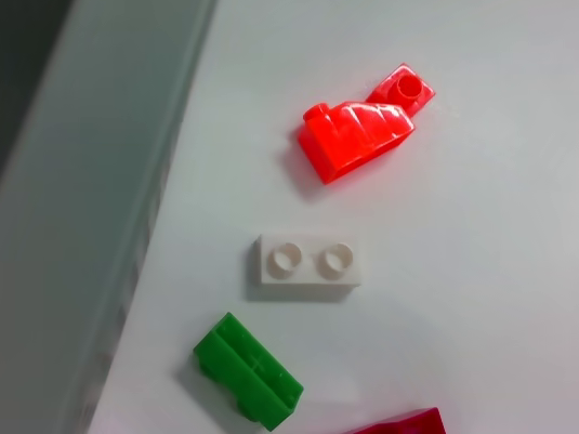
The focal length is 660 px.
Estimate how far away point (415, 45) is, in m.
0.240
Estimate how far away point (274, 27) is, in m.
0.236
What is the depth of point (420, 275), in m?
0.215
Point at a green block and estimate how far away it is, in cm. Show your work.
Pixel: (247, 381)
Edge pixels: (230, 391), (270, 353)
Size in the image = √((270 - 230)² + (391 - 353)²) = 55 px
Physical size ≈ 1.6 cm
Distance = focal length · physical size / size in the image = 660 · 1.6 / 55 = 19.2 cm
